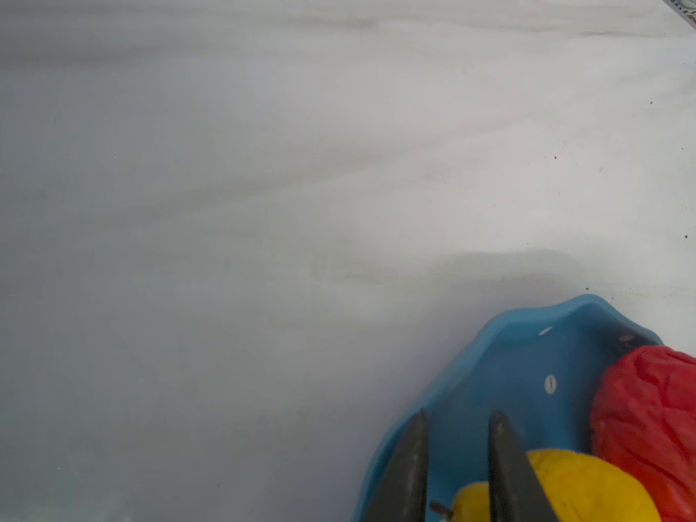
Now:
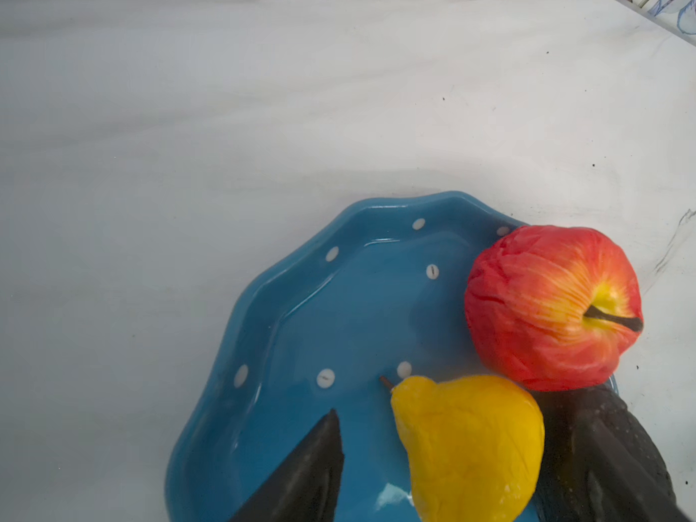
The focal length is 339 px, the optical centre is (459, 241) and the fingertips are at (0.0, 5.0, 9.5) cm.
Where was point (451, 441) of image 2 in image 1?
out of view
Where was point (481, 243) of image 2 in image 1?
[598, 346]
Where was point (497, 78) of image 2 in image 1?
[605, 133]
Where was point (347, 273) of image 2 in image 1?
[470, 394]
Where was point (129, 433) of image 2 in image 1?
out of view
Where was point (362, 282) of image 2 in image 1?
[484, 403]
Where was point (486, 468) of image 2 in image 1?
out of view
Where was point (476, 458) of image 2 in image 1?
out of view
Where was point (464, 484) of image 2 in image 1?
out of view
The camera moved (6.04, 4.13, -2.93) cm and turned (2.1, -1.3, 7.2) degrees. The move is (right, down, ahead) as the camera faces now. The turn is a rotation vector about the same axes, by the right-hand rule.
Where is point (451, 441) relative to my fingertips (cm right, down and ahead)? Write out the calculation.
In image 1: out of view, so can't triangulate
Estimated depth ≈ 10.9 cm
Right of the camera ≈ -0.3 cm
Down from the camera ≈ 6.1 cm
Offset = (right, down, depth) − fingertips = (-0.3, 6.1, 10.9) − (0.0, 5.0, 9.5) = (-0.3, 1.1, 1.4) cm
Would the fingertips close on that exact spot? maybe
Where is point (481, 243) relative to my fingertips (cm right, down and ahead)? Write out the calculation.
In image 1: (598, 346)
Lens distortion: small
Without the rotation = (598, 346) rotated by (-2.1, 1.3, -7.2) degrees = (622, 342)
Shift in x = 622 − 481 = 141 px
Pixels from centre = 622 − 459 = 163 px
Depth = (focal length × move right − pixels from centre × move ahead) ÷ shift = (339 × 6.04 − 163 × (-2.93)) ÷ 141 = (2047.56 − (-477.59)) ÷ 141 = 2525.15 ÷ 141 = 17.9 cm
Right of the camera = (x − centre x) × depth ÷ focal length = (481 − 459) × 17.9 ÷ 339 = 1.2 cm
Down from the camera = (y − centre y) × depth ÷ focal length = (243 − 241) × 17.9 ÷ 339 = 0.1 cm
Offset = (right, down, depth) − fingertips = (1.2, 0.1, 17.9) − (0.0, 5.0, 9.5) = (1.2, -4.9, 8.4) cm
Would the fingertips close on that exact spot? no
